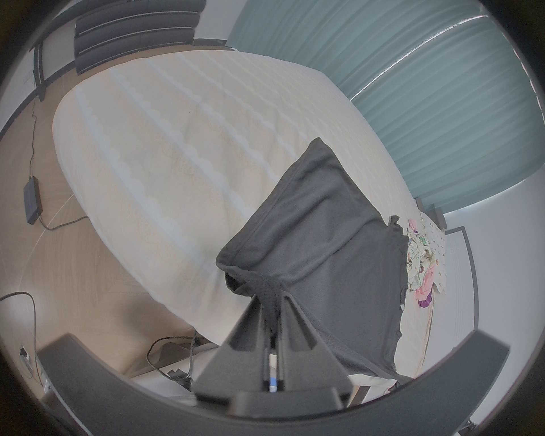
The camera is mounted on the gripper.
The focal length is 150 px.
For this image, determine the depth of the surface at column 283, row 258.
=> Relative to the camera, the surface at column 283, row 258 sits at a depth of 18.2cm.
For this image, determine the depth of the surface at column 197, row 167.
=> Relative to the camera, the surface at column 197, row 167 sits at a depth of 15.9cm.
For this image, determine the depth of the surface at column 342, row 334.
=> Relative to the camera, the surface at column 342, row 334 sits at a depth of 18.5cm.
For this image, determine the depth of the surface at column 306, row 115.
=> Relative to the camera, the surface at column 306, row 115 sits at a depth of 34.7cm.
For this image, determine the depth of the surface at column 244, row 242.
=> Relative to the camera, the surface at column 244, row 242 sits at a depth of 16.4cm.
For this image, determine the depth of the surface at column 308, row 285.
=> Relative to the camera, the surface at column 308, row 285 sits at a depth of 18.8cm.
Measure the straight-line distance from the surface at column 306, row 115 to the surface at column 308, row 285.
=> The actual distance between the surface at column 306, row 115 and the surface at column 308, row 285 is close to 40.7cm.
